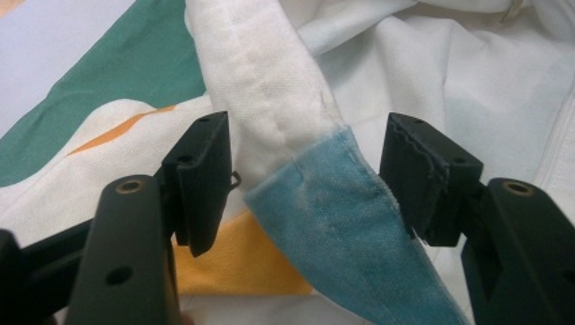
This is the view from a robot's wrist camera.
Can you see whether the spot at pixel [247, 289] or the spot at pixel [521, 76] is farther from the camera?
(1) the spot at pixel [247, 289]
(2) the spot at pixel [521, 76]
(2)
depth of the spot at pixel [308, 42]
(1) 1.8 centimeters
(2) 4.0 centimeters
(3) 8.6 centimeters
(4) 18.6 centimeters
(4)
What depth does the camera see the spot at pixel [159, 187] at?
(1) 14.6 centimeters
(2) 7.5 centimeters
(3) 2.0 centimeters
(4) 3.9 centimeters
(2)
What is the distance between the camera and the spot at pixel [393, 179]?
(1) 9.9 centimeters
(2) 6.9 centimeters
(1)
Checking: how far is the spot at pixel [0, 150] from my camera right now?
(1) 53.8 centimeters
(2) 16.6 centimeters
(3) 29.8 centimeters
(2)
Please compute the straight-line distance between the spot at pixel [159, 187] and the spot at pixel [521, 76].
(1) 25.2 centimeters
(2) 47.8 centimeters
(1)
